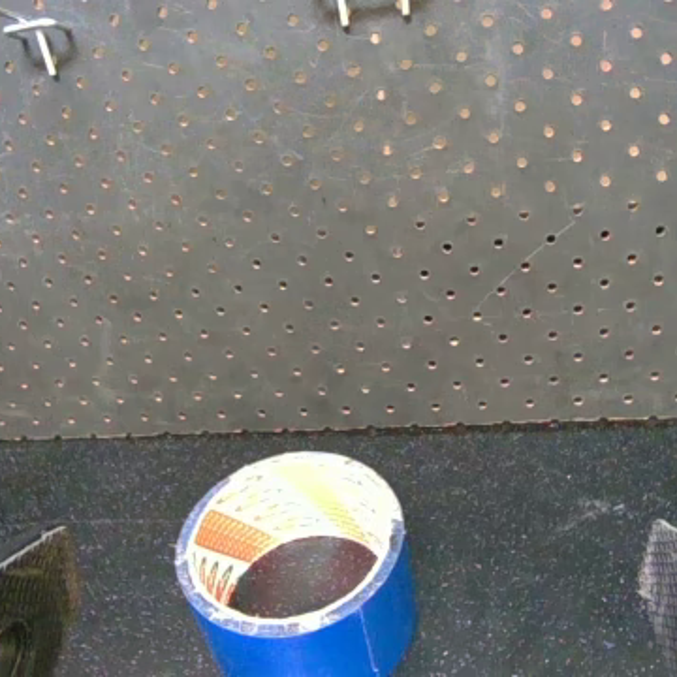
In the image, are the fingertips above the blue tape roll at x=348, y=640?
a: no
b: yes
b

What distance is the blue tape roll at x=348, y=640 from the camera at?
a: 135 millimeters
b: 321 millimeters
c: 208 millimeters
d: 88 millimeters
c

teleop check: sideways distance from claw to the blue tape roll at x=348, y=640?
5 millimeters left

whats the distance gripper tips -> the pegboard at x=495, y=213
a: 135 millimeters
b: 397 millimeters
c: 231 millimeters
c

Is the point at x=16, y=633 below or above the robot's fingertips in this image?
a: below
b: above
a

